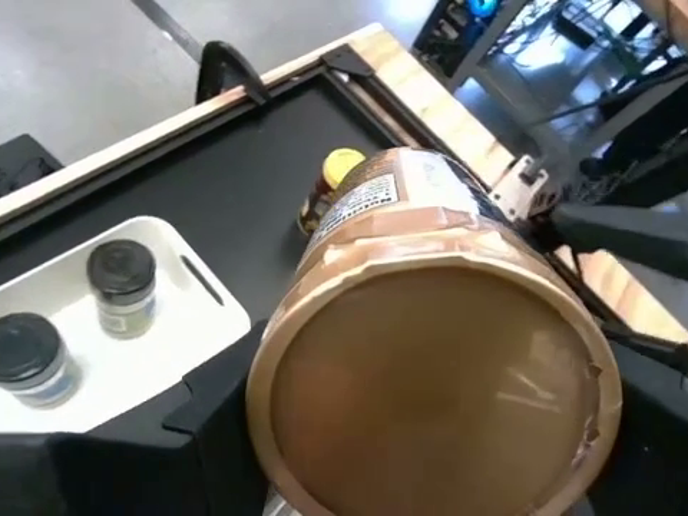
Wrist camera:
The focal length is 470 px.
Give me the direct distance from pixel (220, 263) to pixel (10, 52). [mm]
1492 mm.

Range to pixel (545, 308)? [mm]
71 mm.

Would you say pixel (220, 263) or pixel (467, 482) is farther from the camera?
Pixel (220, 263).

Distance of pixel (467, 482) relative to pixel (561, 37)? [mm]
3087 mm.

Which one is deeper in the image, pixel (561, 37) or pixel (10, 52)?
Pixel (561, 37).

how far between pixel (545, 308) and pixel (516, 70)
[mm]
2536 mm.

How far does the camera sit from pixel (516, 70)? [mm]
2272 mm.

